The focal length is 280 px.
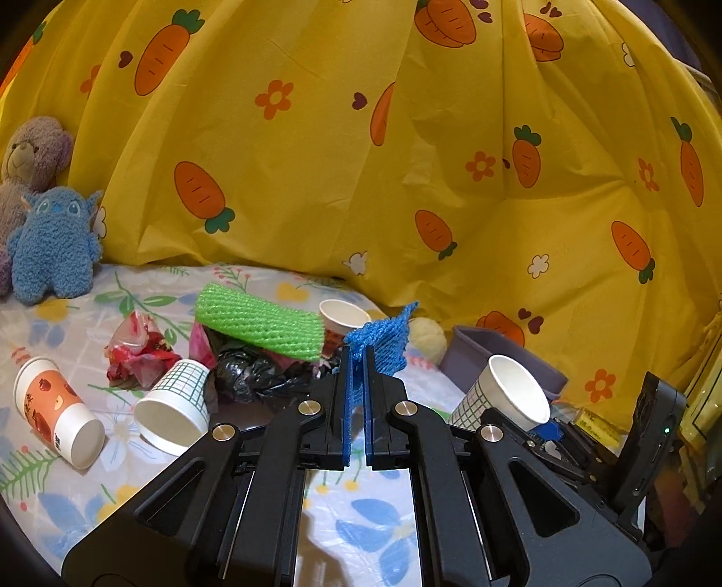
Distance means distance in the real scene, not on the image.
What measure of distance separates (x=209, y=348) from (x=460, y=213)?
650 mm

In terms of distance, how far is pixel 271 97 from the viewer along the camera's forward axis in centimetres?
40.4

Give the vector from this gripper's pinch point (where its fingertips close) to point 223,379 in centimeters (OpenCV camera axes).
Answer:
(-10.5, 3.8, 5.8)

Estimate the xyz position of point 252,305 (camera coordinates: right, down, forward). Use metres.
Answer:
(-0.092, 0.015, 0.231)

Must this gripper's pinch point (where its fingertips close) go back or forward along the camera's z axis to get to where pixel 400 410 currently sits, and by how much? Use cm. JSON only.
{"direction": "back", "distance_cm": 5.6}

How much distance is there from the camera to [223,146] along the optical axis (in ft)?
1.357

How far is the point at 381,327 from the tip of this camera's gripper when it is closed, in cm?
2.3

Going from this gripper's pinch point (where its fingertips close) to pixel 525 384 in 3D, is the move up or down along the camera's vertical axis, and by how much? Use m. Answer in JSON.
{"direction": "down", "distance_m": 0.045}

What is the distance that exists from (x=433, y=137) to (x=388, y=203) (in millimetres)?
204

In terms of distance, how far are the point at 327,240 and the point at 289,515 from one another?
495 millimetres

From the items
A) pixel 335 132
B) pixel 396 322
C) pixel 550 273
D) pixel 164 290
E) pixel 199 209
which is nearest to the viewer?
pixel 396 322

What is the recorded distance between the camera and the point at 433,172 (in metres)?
0.613

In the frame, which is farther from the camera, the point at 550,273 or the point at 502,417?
the point at 550,273

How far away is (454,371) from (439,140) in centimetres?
51.6

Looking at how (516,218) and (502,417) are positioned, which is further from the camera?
(516,218)

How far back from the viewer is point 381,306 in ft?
2.298

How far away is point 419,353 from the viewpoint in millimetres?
481

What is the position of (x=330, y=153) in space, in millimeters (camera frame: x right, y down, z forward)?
(-47, -229, 429)

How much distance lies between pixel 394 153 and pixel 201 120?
1.334 feet

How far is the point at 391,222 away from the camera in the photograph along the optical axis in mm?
626

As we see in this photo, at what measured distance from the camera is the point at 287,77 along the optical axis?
0.384m

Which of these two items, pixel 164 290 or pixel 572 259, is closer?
pixel 164 290

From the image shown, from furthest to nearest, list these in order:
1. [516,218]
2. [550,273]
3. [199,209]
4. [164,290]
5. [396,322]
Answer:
[516,218] > [550,273] > [199,209] > [164,290] > [396,322]

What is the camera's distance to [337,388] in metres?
0.089

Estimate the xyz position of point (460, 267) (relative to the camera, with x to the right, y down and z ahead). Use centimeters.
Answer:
(29.5, -5.9, 74.7)

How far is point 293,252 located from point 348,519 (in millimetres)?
465

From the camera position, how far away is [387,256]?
2.134ft
